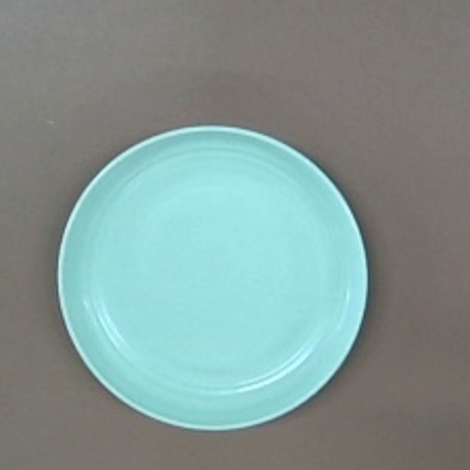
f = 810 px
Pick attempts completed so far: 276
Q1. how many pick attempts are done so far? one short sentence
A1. 276 pick attempts have been completed so far.

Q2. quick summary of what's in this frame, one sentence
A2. A round, glossy mint-green plate sits on a plain brownish surface, seen from above.

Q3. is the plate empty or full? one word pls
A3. Empty

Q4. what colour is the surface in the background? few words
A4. Dull greyish brown

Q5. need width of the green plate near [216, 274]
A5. My estimate is 200 mm.

